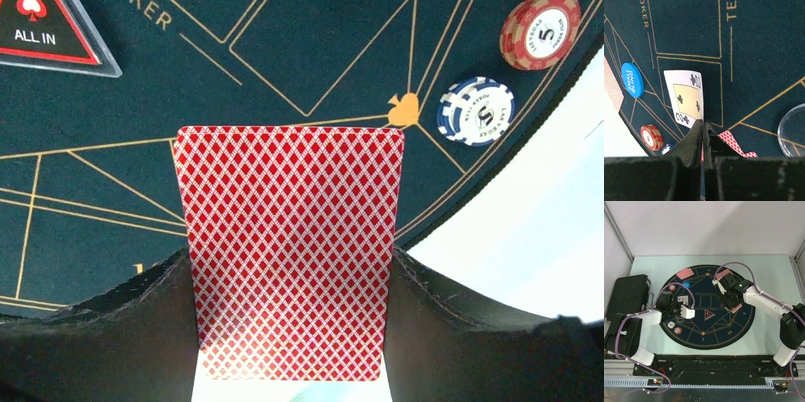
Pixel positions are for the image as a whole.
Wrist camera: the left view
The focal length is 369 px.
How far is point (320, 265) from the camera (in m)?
0.113
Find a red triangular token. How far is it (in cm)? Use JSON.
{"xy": [33, 31], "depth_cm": 17.1}
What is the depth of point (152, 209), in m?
0.233
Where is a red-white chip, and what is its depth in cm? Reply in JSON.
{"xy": [539, 31], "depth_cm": 21.1}
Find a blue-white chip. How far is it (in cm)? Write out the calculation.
Position in the image: (476, 110)
Edge pixels: (439, 100), (510, 121)
Apparent size = √((510 − 439)² + (121 − 100)²) = 74 px
Physical size ≈ 4.9 cm
Depth = focal length × physical size / apparent size = 369 × 4.9 / 74 = 24.4 cm
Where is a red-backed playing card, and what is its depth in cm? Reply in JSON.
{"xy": [288, 206], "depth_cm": 10.7}
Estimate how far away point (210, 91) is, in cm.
20.7
